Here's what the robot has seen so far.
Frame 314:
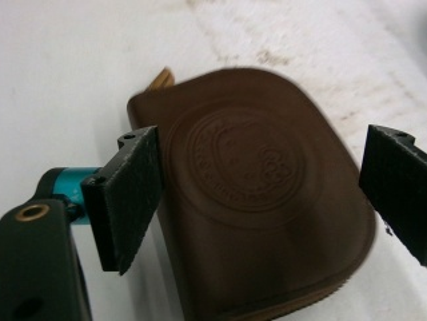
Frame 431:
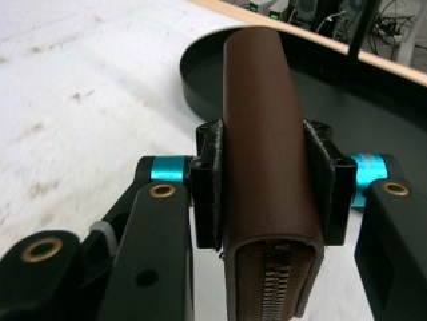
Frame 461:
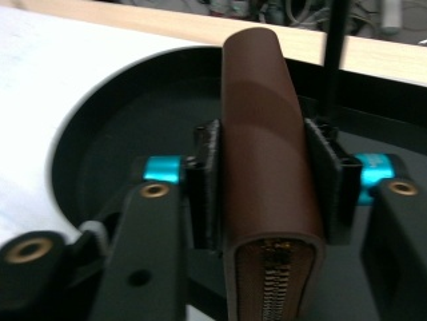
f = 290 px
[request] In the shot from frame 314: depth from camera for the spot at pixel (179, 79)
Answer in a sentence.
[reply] The camera's distance to the spot at pixel (179, 79) comes out to 0.172 m.
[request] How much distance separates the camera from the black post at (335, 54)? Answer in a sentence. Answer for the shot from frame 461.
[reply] The black post at (335, 54) lies at roughly 0.155 m from the camera.
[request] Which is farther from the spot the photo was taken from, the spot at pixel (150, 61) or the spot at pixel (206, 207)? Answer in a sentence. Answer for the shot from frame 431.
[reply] Of the two, the spot at pixel (150, 61) and the spot at pixel (206, 207), the farther is the spot at pixel (150, 61).
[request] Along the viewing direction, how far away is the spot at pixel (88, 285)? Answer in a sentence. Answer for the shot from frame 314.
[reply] In camera coordinates, the spot at pixel (88, 285) has a depth of 0.115 m.
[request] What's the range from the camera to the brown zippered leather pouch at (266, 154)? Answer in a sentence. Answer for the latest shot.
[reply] The estimated depth of the brown zippered leather pouch at (266, 154) from the camera is 0.091 m.
